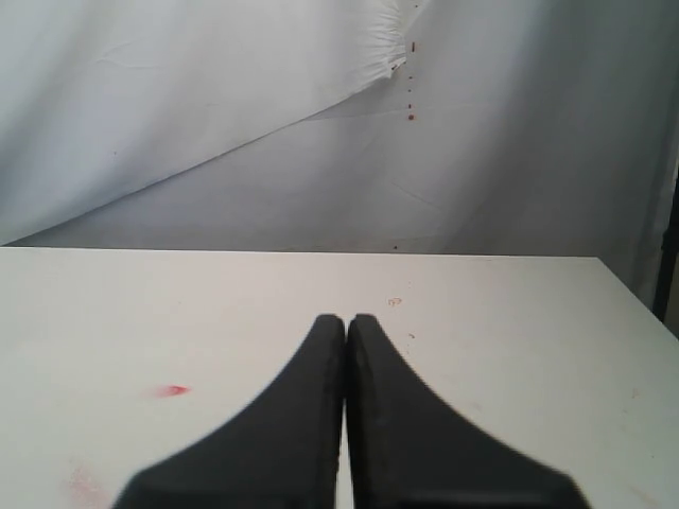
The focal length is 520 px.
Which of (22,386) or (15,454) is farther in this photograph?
(22,386)

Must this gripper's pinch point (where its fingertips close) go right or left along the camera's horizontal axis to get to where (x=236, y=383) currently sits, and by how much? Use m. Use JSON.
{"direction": "left", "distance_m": 0.092}

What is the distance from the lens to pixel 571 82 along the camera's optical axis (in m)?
0.894

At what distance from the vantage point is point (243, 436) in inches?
2.63

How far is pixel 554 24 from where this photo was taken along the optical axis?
866 mm

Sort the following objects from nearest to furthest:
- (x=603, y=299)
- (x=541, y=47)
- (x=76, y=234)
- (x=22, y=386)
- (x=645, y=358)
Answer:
(x=22, y=386) → (x=645, y=358) → (x=603, y=299) → (x=541, y=47) → (x=76, y=234)

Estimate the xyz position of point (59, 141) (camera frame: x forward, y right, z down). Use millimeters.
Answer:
(937, -494, -163)

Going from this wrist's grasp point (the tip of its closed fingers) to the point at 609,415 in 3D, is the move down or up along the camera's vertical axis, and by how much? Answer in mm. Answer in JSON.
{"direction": "down", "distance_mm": 115}

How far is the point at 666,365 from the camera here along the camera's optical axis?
494 mm

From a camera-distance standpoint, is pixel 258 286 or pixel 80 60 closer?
pixel 258 286

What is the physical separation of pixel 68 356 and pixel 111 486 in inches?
6.99

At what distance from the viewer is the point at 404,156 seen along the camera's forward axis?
3.108 feet

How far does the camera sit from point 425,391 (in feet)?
0.271

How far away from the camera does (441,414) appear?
7.5 cm

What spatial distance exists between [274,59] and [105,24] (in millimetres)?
280

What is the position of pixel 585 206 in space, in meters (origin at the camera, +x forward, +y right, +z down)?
(0.968, 0.453, -0.050)

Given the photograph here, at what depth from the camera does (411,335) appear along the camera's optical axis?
536 millimetres

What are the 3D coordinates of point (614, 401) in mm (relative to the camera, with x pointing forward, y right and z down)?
(447, 234, 142)

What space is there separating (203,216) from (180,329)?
47.9 centimetres

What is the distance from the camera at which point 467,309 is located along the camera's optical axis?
1.917ft

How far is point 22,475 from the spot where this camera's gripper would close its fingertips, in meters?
0.362

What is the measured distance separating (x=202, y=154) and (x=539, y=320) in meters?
0.646

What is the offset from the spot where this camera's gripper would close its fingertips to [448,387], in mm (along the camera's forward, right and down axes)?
(341, 95, 102)

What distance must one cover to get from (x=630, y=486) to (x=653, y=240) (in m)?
0.736

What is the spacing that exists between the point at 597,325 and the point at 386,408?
554 millimetres

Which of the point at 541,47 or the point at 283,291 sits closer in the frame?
the point at 283,291

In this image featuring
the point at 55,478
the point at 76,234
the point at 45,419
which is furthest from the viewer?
the point at 76,234
